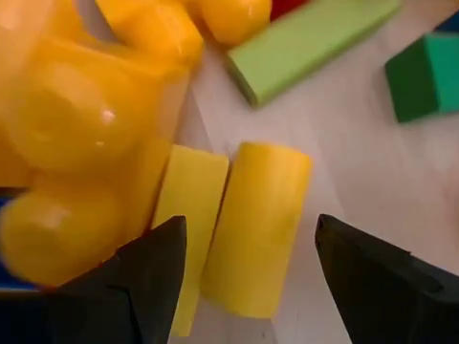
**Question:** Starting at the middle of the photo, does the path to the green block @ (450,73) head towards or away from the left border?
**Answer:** away from

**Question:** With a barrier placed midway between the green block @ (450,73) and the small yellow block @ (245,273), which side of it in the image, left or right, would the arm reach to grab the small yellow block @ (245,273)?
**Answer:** left

